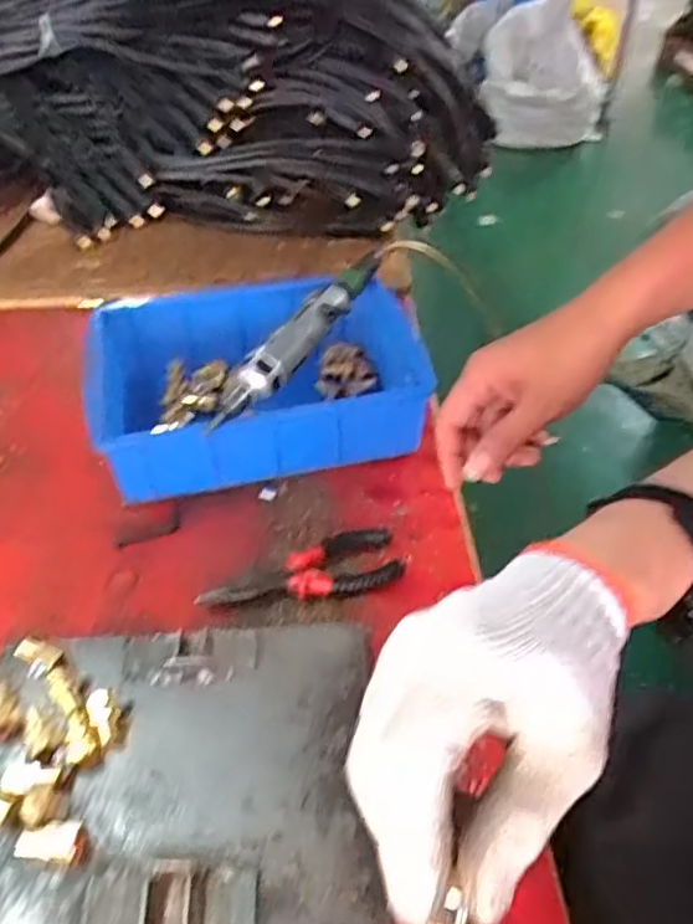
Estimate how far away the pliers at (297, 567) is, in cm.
54.6
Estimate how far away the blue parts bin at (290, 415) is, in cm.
66.4
